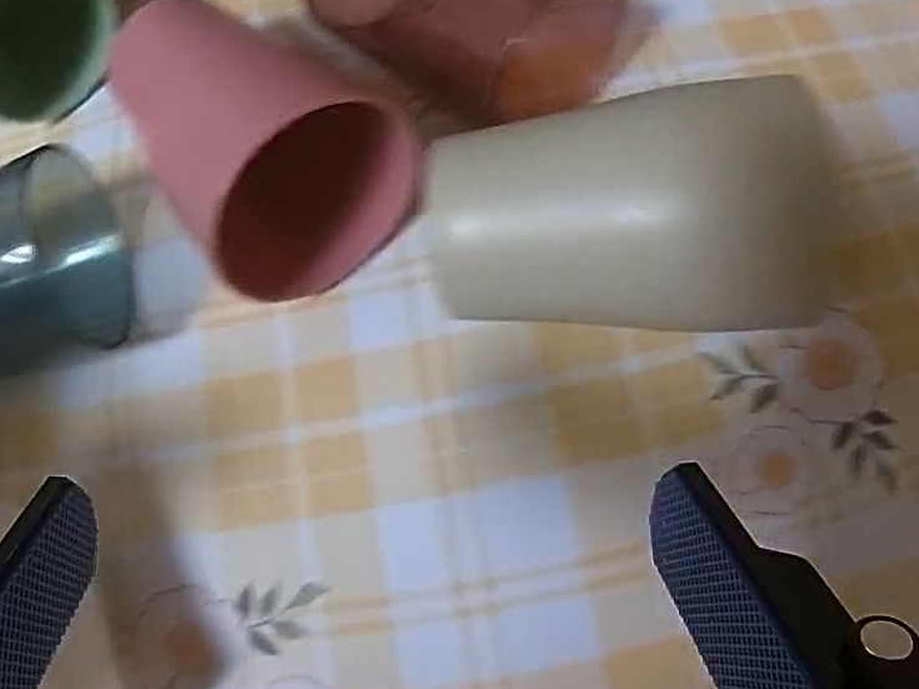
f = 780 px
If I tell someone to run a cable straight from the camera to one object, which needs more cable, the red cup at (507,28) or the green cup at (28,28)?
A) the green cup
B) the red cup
A
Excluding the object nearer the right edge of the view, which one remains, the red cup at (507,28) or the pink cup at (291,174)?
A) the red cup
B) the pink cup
B
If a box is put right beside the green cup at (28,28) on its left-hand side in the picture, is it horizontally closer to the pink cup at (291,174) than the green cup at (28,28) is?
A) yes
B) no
B
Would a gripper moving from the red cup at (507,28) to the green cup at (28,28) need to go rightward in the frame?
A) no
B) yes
A
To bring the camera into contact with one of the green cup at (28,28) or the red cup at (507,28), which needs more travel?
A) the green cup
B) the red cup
A
